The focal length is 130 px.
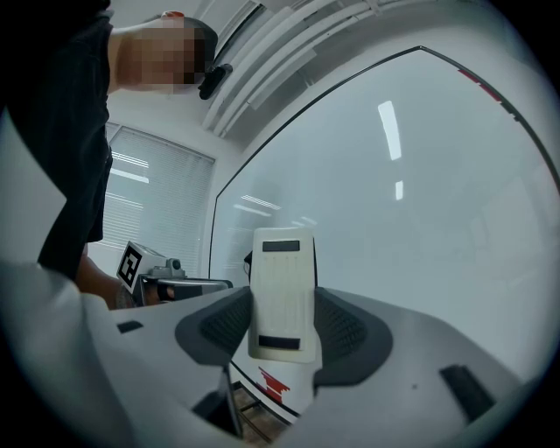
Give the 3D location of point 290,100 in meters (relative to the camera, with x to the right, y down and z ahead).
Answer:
(0.089, -1.243, 1.049)

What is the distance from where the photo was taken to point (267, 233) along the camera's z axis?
108 mm

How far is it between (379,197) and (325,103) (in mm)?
324

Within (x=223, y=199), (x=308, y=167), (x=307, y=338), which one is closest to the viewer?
(x=307, y=338)

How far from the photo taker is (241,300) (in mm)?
81

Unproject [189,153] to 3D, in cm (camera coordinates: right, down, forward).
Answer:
(-94.9, -71.2, 109.9)

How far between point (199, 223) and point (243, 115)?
1451mm

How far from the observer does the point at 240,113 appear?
1.12 meters

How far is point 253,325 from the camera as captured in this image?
8.6cm

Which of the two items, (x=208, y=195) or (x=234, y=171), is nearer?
(x=208, y=195)

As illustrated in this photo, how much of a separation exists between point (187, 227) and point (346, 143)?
1.22m

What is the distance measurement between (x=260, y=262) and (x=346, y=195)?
198 mm

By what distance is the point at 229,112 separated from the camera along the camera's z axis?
3.598 feet

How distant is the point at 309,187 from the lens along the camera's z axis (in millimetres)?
289

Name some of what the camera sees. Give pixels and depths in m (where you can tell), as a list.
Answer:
- eraser [283, 294]: 0.092 m
- whiteboard [421, 202]

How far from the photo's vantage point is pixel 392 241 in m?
0.16

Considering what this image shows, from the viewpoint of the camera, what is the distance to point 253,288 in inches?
3.79

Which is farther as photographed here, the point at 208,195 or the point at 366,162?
the point at 208,195
